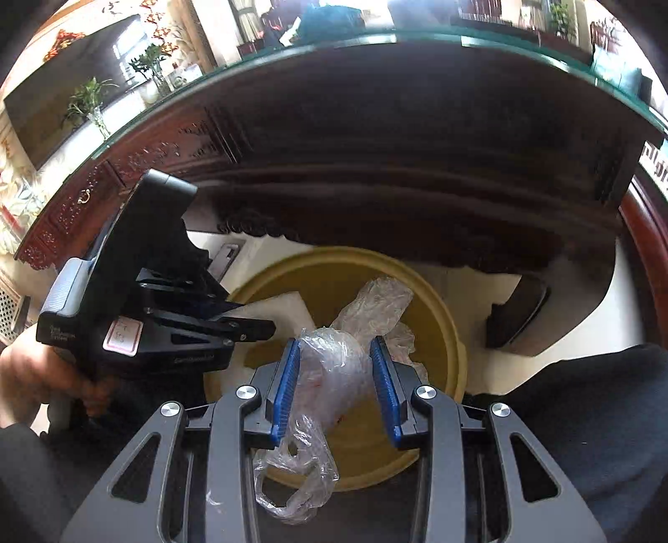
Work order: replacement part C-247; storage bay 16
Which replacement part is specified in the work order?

C-247

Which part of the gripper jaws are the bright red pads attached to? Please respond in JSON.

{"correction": "The pads are blue, not red.", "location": "the inner sides of the jaw tips"}

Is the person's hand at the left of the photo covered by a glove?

No, it is bare.

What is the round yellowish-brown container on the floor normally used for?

Holding rubbish.

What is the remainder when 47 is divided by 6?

The remainder is 5.

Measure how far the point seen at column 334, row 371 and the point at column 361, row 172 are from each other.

approx 20.4 cm

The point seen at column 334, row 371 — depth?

I'd say 11.3 cm.

